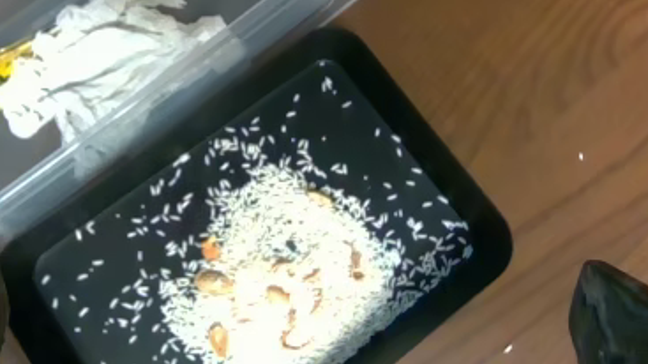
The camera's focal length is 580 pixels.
For the next grasp on the black tray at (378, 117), shift left or shift right?
right

Along the tool's pointing axis, how far past the tip is the black tray? A rough figure will do.
29 centimeters

